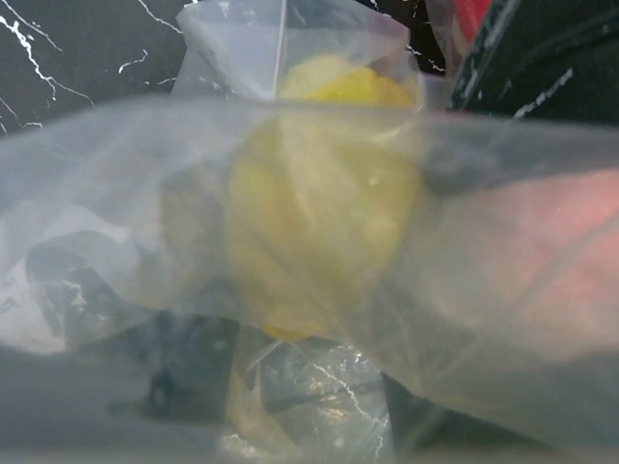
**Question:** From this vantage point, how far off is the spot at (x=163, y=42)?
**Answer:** 5.6 inches

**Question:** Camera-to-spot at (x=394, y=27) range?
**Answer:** 5.9 inches

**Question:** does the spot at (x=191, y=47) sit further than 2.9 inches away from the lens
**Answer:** yes

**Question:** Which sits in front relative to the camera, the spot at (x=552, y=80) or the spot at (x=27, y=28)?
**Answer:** the spot at (x=552, y=80)

